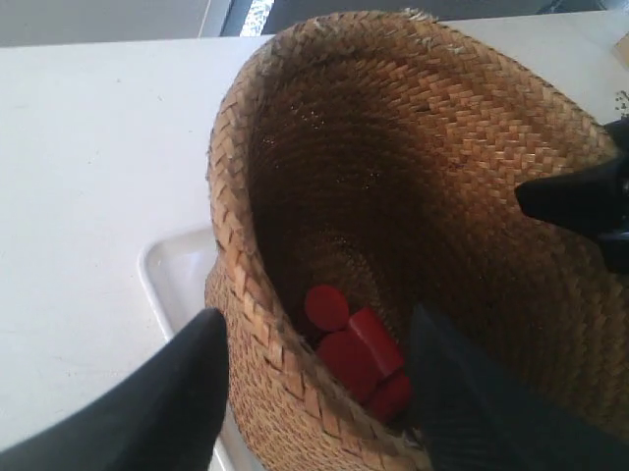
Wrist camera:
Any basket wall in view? Yes
